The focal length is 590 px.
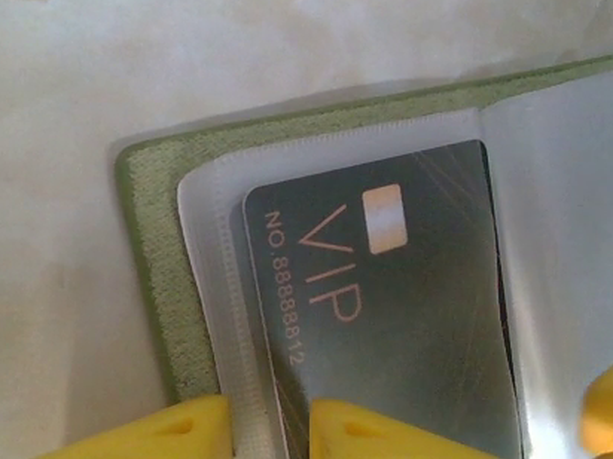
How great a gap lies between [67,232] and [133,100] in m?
0.022

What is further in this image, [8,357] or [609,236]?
[609,236]

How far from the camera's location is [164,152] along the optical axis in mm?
88

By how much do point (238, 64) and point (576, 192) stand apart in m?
0.091

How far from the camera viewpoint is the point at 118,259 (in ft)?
0.282

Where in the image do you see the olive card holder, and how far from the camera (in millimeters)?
(148, 254), 87 millimeters

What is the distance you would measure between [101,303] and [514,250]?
0.083 metres

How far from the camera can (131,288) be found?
0.087 meters

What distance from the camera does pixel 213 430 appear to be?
0.257ft

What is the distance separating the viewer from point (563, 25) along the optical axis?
0.155m

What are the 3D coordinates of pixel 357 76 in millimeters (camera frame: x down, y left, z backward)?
(-30, -10, -113)

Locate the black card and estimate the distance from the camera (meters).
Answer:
(393, 314), 0.104 meters

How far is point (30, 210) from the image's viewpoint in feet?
0.257

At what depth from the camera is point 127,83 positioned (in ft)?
0.282

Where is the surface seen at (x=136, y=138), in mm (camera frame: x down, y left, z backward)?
(-14, 26, -87)

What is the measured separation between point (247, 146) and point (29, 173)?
0.034 meters

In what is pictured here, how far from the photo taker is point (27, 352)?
79 millimetres

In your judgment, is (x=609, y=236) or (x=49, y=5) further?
(x=609, y=236)

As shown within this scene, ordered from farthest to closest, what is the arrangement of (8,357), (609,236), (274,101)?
(609,236) > (274,101) > (8,357)
